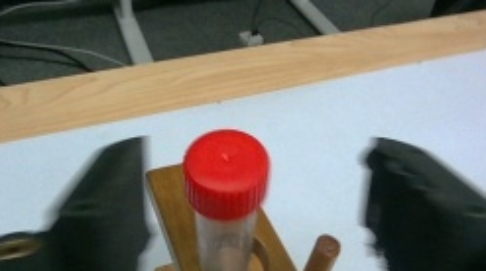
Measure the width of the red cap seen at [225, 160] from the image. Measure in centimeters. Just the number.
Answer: 1.9
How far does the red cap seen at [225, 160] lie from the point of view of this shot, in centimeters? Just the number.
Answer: 10.2
